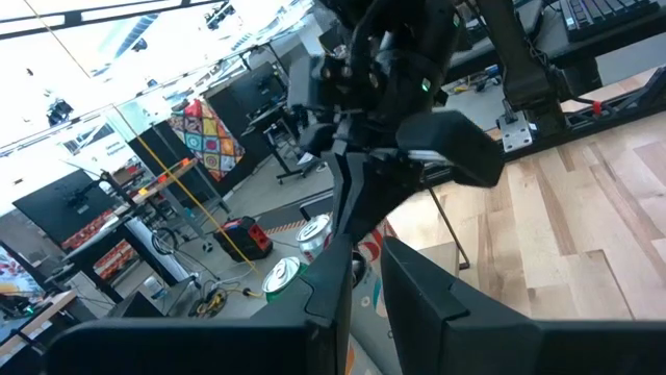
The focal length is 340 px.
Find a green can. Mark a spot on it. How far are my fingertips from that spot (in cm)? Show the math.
Where the fingertips would meet: pixel (367, 249), depth ~ 11.0 cm
Green can: pixel (289, 267), depth ~ 40.2 cm
Ahead = object depth - fingertip depth = 40.2 - 11.0 = 29.2 cm
Right of the fingertips ~ -6.5 cm
Down from the fingertips ~ 7.2 cm
Distance = sqrt(ahead**2 + right**2 + down**2) = sqrt(29.2**2 + (-6.5)**2 + 7.2**2) = 30.8 cm
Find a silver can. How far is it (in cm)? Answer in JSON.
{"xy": [313, 238], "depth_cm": 44.2}
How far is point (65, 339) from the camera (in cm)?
3.5
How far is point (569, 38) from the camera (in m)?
0.79
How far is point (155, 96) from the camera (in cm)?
485.2
